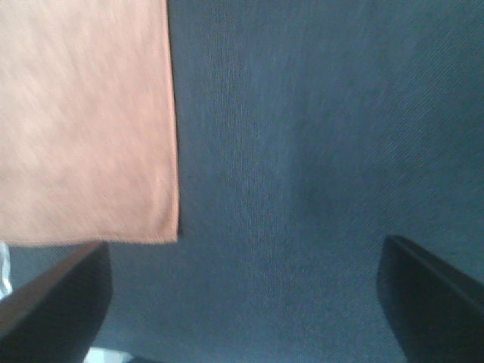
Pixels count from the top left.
Operator: If the end effector travels 13 centimetres straight along where it's pointed, does it stop short of the towel @ (83, 122)? Answer yes or no.
Robot: yes
Operator: left or right to line up w/ the towel @ (83, 122)?
Robot: left
